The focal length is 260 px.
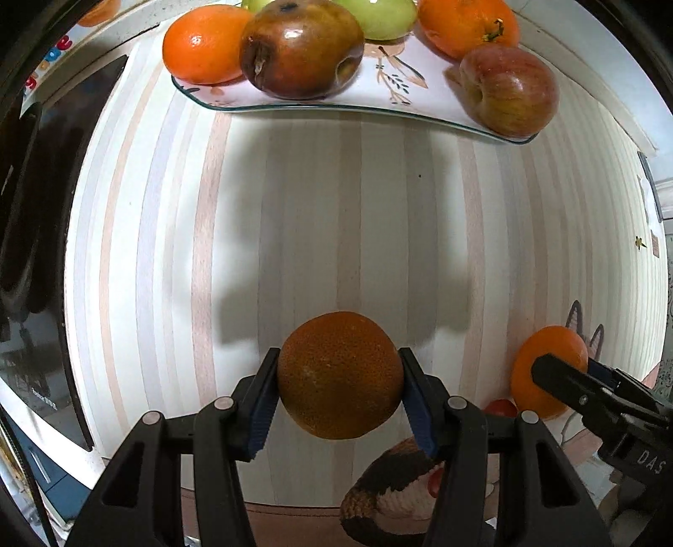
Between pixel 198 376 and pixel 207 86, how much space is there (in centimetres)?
17.5

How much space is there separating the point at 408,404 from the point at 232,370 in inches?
3.69

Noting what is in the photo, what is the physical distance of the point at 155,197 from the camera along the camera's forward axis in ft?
0.404

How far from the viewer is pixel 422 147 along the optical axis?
0.137 m

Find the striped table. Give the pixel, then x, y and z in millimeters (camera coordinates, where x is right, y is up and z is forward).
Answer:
(336,219), at (-2, 35, 133)

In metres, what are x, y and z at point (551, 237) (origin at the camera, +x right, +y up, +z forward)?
(0.162, 0.038, 0.146)

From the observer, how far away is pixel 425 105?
128 mm

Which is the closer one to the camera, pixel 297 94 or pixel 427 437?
pixel 427 437

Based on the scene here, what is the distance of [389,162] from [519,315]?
0.427 feet

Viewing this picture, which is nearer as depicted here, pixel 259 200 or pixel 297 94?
pixel 297 94

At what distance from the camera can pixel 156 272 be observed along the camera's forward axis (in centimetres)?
12.4

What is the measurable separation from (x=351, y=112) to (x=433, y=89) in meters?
0.063

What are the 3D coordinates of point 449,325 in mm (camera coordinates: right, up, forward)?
(62, -22, 138)

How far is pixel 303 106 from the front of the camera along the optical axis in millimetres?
112

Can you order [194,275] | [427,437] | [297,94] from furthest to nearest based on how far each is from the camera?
1. [194,275]
2. [297,94]
3. [427,437]

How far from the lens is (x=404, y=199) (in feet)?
0.445

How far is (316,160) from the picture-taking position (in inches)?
5.18

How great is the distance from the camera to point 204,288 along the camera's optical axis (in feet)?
0.416
